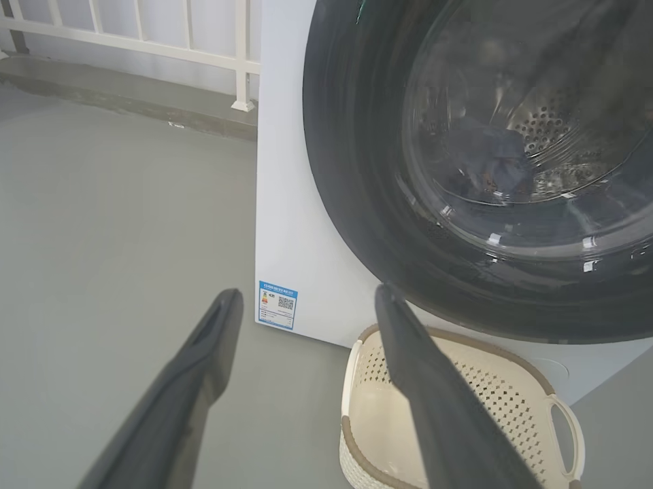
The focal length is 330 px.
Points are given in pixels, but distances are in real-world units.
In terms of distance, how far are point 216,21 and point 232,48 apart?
0.085m

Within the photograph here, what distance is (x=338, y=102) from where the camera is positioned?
299 millimetres

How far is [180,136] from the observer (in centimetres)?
111.5

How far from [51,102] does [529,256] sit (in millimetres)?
1654

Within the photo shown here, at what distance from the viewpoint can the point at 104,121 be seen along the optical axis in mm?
1164

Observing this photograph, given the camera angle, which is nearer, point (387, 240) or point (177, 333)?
point (387, 240)

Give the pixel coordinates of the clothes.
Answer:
(485,166)

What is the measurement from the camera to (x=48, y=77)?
1125 mm

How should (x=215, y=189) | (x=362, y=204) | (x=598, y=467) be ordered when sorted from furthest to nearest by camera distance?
(x=215, y=189) → (x=598, y=467) → (x=362, y=204)

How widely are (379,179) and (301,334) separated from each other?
0.345 metres

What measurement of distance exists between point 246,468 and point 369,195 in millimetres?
391

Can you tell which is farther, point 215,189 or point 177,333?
point 215,189

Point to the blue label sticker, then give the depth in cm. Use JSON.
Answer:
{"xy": [277, 305], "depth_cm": 55.7}

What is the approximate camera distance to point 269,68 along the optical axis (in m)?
0.322

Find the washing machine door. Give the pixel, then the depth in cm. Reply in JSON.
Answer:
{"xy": [353, 224], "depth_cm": 37.6}

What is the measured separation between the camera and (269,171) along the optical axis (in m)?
0.395

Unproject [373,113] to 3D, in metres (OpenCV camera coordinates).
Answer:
(0.046, -0.126, 0.319)

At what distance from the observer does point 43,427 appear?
434 mm

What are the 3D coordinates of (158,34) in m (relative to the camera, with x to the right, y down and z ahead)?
(-0.537, -0.677, 1.017)

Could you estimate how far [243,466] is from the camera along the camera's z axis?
441 mm
